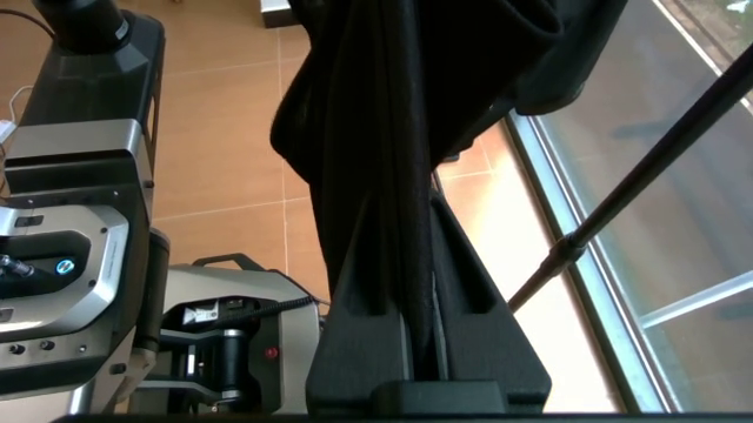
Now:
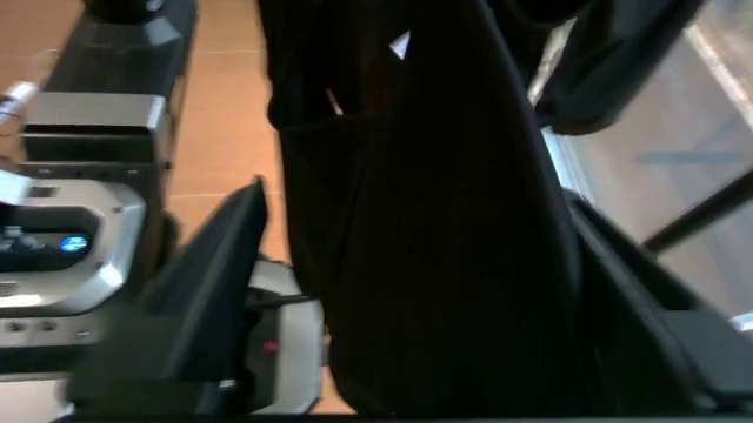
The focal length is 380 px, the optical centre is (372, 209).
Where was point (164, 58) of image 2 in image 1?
[135, 83]
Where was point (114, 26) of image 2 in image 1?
[85, 57]
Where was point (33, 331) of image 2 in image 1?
[33, 352]
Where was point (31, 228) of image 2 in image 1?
[23, 256]
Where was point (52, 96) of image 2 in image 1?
[29, 130]
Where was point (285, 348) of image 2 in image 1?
[284, 353]
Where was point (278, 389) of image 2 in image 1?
[283, 394]
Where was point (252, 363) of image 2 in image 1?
[254, 371]
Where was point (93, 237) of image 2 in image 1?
[85, 259]
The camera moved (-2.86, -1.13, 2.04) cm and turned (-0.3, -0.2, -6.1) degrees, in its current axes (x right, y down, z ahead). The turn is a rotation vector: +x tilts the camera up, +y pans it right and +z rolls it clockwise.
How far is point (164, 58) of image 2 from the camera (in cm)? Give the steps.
Match in image 1: (135, 83)
Lens distortion: small
With the camera's turn undone = (135, 83) rotated by (0.3, 0.2, 6.1) degrees = (151, 57)
Parallax in x = 151 - 164 = -13 px
Pixels from centre = 151 - 372 = -221 px
Depth = (focal length · move right - pixels from centre · move ahead) / parallax = (380 · (-2.86) - (-221) · 2.04) / (-13) = (-1086.8 - (-450.84)) / (-13) = -635.96 / (-13) = 48.9 cm
